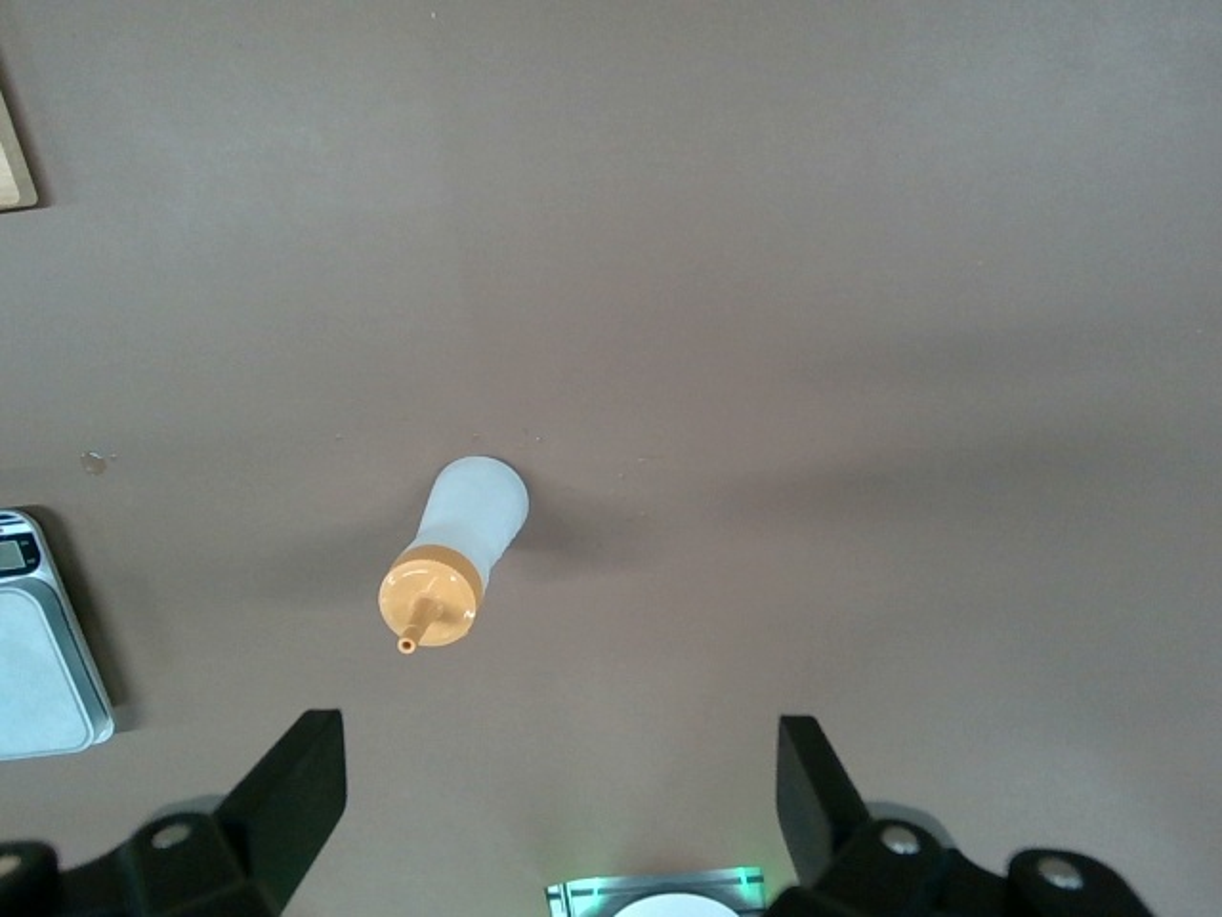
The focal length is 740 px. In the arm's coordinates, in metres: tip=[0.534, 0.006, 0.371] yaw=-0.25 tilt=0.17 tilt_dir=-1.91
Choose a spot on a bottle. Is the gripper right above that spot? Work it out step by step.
Bottle: at (430, 593)
Spot straight below the gripper: (603, 397)
Gap right in the picture ≈ -0.090 m
Gap up in the picture ≈ -0.073 m
Picture right, in the arm's axes = (cos(yaw), sin(yaw)) = (cos(-0.25), sin(-0.25)) = (0.969, -0.247)
Picture up, in the arm's axes = (-sin(yaw), cos(yaw)) = (0.247, 0.969)
Move = gap right × picture right + gap up × picture up = -0.090 × (0.969, -0.247) + (-0.073) × (0.247, 0.969) = (-0.105, -0.049) m
Target = tip + move = (0.534, 0.006) + (-0.105, -0.049) = (0.429, -0.043) m
Length of the move = √((-0.105)² + (-0.049)²) = 0.116 m
Lined up (within 0.02 m)? 0.116 ≥ 0.02, so no
